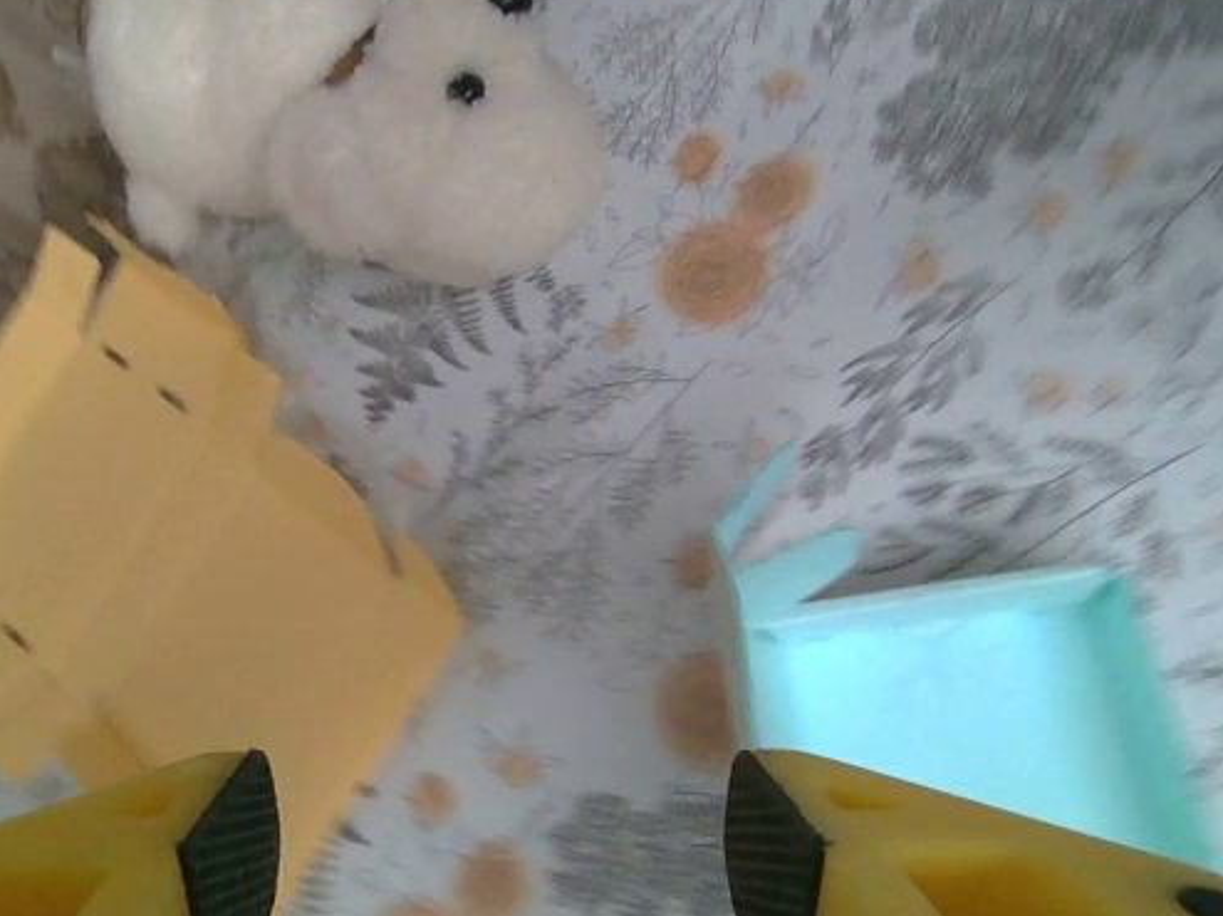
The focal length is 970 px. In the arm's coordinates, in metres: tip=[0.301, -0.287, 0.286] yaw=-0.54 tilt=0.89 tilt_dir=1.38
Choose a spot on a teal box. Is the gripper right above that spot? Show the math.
Teal box: pixel (956, 701)
Spot straight below the gripper: (803, 800)
Offset right in the image ~ 0.053 m
Offset up in the image ~ 0.031 m
Image right, in the arm's axes = (cos(yaw), sin(yaw)) = (cos(-0.54), sin(-0.54)) = (0.858, -0.514)
Image up, in the arm's axes = (-sin(yaw), cos(yaw)) = (0.514, 0.858)
Move = offset right * image right + offset up * image up = 0.053 * (0.858, -0.514) + 0.031 * (0.514, 0.858) = (0.061, -0.001) m
New position = tip + move = (0.301, -0.287) + (0.061, -0.001) = (0.362, -0.288) m
Length of the move = sqrt(0.061**2 + (-0.001)**2) = 0.061 m
Lined up (within 0.02 m)? 0.061 >= 0.02, so no
